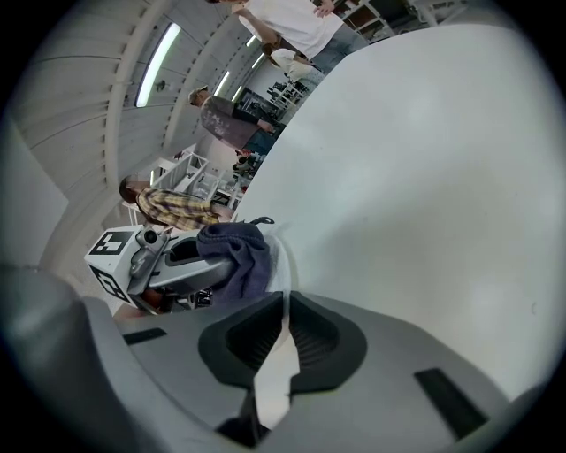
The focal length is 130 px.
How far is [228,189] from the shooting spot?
120.00 inches

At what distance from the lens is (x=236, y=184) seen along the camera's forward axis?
2.94 m

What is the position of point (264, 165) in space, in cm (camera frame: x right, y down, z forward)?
(-6.3, -19.1, 40.0)

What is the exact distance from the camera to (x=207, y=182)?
2.31 meters

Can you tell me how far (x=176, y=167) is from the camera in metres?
2.04

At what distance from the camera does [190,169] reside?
2.83 meters

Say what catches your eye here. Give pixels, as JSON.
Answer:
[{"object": "white plate", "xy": [276, 371]}]

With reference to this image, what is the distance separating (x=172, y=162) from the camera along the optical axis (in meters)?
2.56

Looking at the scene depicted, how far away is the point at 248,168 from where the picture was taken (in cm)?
319.8

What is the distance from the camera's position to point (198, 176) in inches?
88.68
